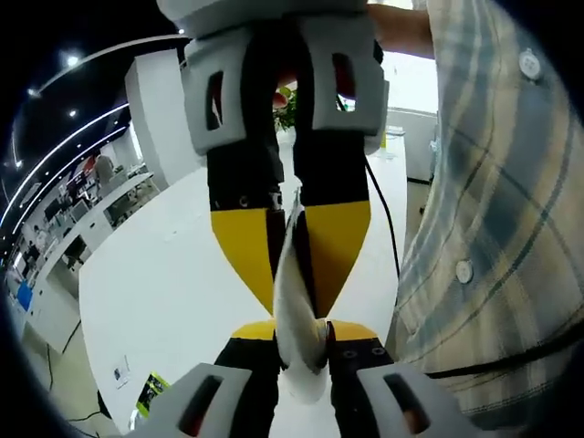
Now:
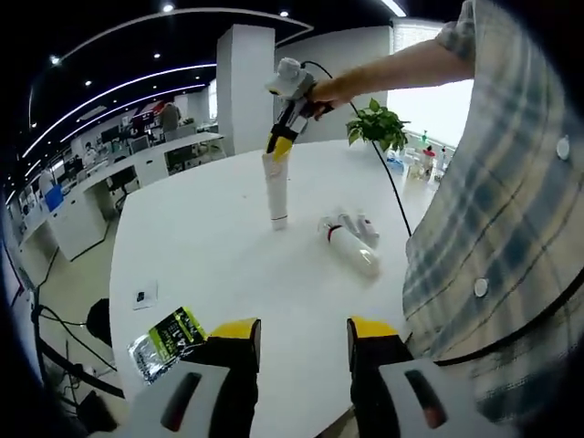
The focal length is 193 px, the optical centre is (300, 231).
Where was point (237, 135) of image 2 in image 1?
[165, 167]
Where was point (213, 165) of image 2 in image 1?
[145, 209]
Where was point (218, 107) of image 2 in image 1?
[140, 146]
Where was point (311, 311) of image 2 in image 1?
hidden
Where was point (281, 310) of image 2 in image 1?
hidden
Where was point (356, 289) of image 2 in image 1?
hidden
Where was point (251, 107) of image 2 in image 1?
[171, 135]
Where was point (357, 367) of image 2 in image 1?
on the gripper
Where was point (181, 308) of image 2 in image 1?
[151, 376]
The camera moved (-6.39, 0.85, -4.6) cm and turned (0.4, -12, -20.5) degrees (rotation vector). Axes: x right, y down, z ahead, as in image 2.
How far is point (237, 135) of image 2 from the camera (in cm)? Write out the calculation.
Same point in image 1: (165, 167)
Lens distortion: too large to triangulate
Depth by eye: about 237.9 cm
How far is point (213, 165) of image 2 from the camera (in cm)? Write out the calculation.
Same point in image 1: (145, 209)
Lens distortion: too large to triangulate
Depth by eye: about 92.7 cm
